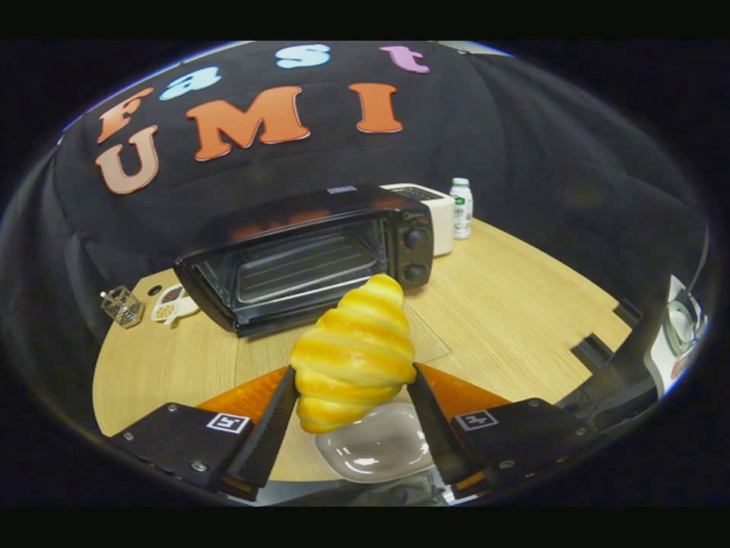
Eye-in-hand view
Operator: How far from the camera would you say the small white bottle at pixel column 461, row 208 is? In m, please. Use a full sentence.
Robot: The estimated depth of the small white bottle at pixel column 461, row 208 from the camera is 0.559 metres.
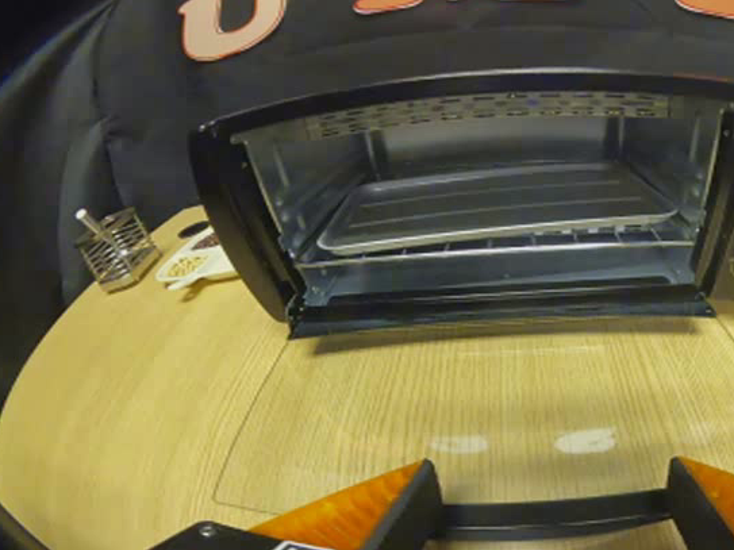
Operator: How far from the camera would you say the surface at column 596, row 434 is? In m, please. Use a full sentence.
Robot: The estimated depth of the surface at column 596, row 434 from the camera is 0.186 metres.
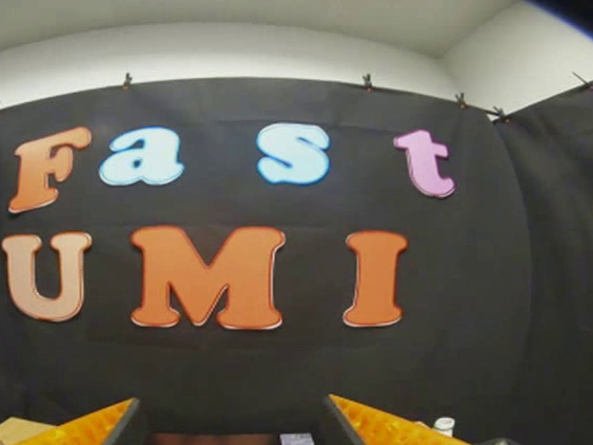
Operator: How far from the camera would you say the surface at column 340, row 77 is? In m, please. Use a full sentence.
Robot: The estimated depth of the surface at column 340, row 77 from the camera is 1.584 metres.
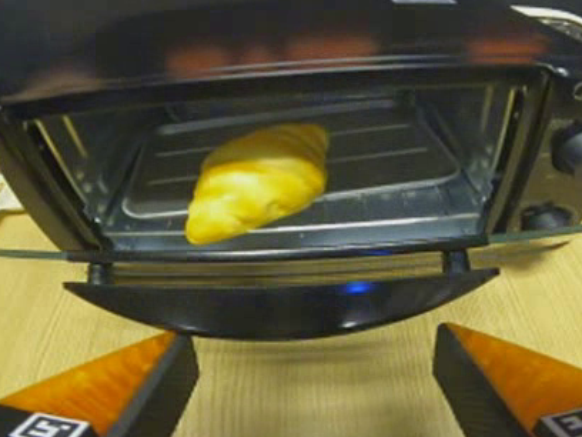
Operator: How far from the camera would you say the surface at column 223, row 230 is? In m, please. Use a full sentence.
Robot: The estimated depth of the surface at column 223, row 230 from the camera is 0.251 metres.
